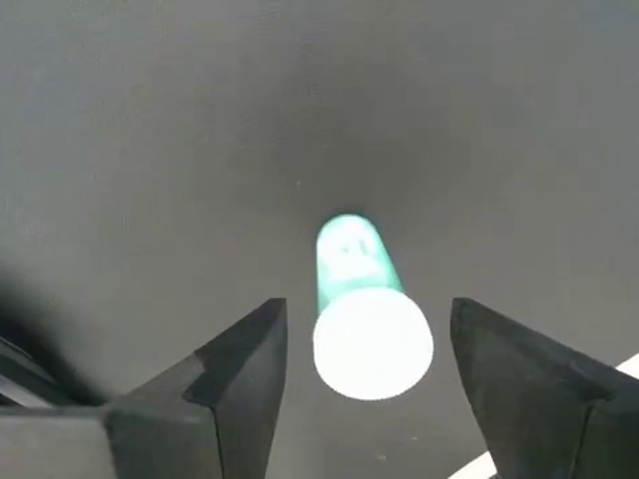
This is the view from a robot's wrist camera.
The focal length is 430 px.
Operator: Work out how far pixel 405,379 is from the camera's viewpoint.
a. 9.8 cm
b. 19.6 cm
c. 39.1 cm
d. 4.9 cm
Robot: a
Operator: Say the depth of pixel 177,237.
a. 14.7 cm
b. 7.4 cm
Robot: a
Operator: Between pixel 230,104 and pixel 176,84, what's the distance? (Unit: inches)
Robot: 0.7 in
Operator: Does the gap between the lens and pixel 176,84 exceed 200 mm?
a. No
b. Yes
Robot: a
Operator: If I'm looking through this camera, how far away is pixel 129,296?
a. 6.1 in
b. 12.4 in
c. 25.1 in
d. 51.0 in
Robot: a
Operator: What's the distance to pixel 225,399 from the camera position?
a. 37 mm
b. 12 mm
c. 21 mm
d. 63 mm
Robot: d
